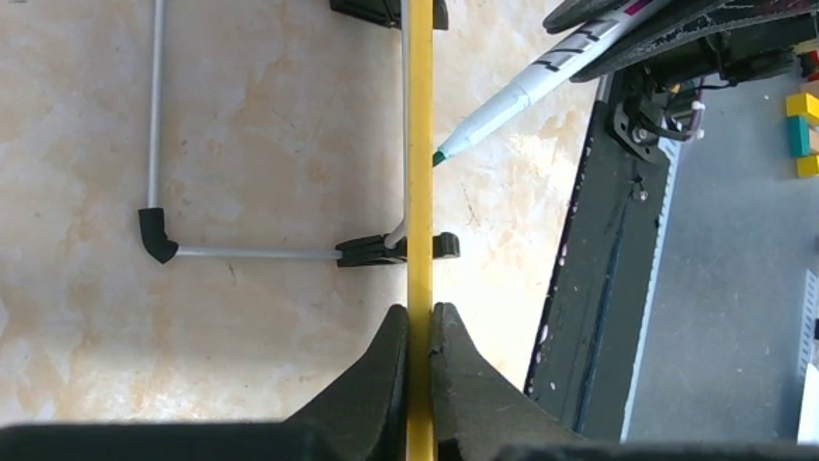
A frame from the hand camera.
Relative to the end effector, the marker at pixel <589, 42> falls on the right.
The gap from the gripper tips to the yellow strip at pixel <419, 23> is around 7.1cm.
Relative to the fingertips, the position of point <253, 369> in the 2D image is lower.
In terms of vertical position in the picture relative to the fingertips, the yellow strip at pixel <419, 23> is further up.
